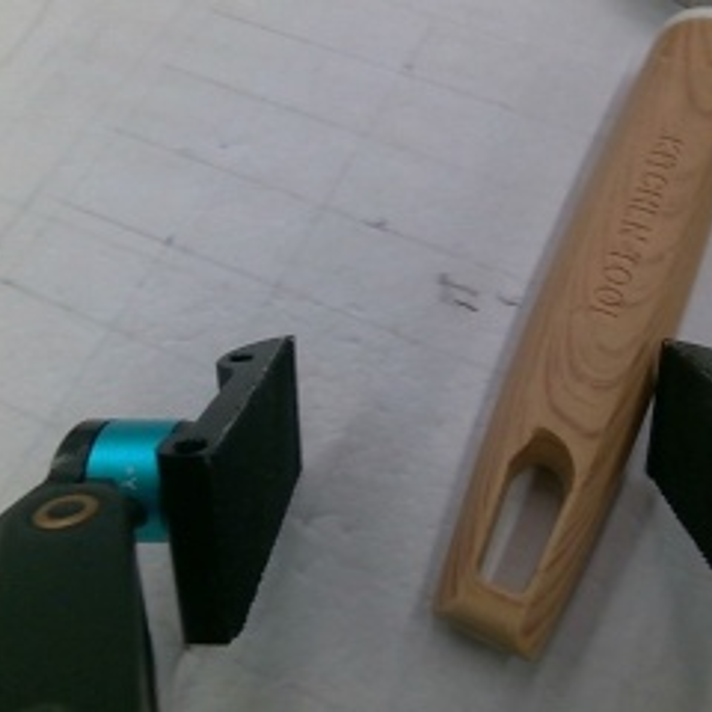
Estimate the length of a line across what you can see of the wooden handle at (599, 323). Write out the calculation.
Real span ~ 1.8 cm
Endpoints: (539, 302), (659, 345)
Apparent span = sqrt((659 - 539)**2 + (345 - 302)**2) = 127 px
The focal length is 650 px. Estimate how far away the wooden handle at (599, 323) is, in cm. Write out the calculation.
Distance = focal length * real span / apparent span = 650 * 1.8 / 127 = 9.2 cm
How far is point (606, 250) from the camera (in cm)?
9.4
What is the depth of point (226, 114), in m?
0.14
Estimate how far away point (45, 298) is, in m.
0.12
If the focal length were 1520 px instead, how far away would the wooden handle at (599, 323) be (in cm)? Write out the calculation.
Distance = focal length * real span / apparent span = 1520 * 1.8 / 127 = 21.5 cm
